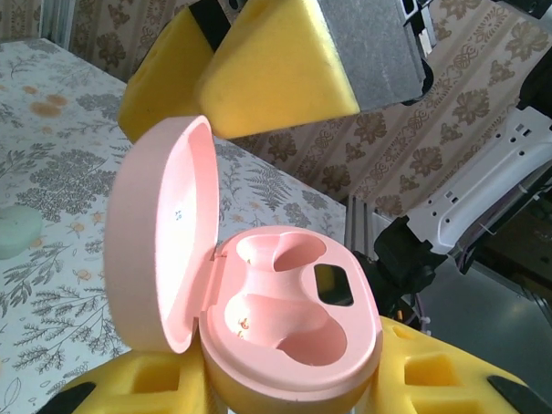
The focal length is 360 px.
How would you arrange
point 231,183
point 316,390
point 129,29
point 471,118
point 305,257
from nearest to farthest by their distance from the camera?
point 316,390 → point 305,257 → point 231,183 → point 471,118 → point 129,29

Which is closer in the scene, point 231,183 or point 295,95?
point 295,95

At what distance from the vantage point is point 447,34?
0.630 meters

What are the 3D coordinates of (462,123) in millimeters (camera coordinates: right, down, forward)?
(372, -167, 699)

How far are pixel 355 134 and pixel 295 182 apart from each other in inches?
6.50

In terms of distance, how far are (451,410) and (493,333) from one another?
0.745 meters

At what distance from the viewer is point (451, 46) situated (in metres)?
0.639

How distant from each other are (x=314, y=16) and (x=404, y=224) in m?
0.438

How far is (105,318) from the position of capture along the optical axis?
13.80 inches

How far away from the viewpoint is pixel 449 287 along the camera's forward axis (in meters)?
0.713

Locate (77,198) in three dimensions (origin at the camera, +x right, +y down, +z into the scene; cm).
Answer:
(-24.9, -1.1, 44.7)

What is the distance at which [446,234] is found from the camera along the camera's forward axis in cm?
44.2

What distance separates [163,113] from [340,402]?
126 millimetres

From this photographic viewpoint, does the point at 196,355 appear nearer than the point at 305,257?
Yes

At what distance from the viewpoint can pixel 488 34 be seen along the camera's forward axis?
618mm

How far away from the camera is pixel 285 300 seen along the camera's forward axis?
0.262 feet

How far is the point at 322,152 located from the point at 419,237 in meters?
0.373

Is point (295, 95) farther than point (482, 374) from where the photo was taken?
Yes

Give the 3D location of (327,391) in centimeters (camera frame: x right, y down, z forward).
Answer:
(0.9, 3.2, 6.1)

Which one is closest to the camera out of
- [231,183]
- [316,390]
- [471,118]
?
[316,390]

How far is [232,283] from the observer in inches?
3.20

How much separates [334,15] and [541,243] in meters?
1.632

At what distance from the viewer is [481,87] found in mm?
661
